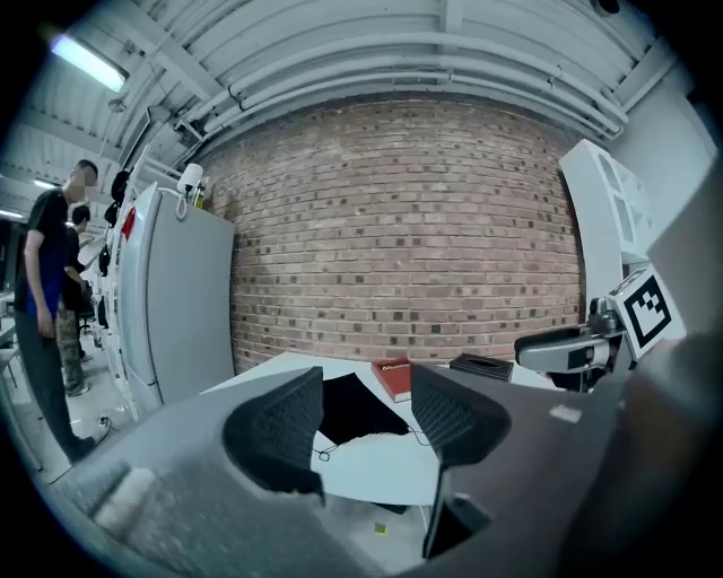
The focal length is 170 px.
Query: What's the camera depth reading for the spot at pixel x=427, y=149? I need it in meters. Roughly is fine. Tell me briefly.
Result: Depth: 0.76 m.
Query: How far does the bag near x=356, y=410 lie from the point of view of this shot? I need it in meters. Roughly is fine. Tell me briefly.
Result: About 0.42 m from the camera.
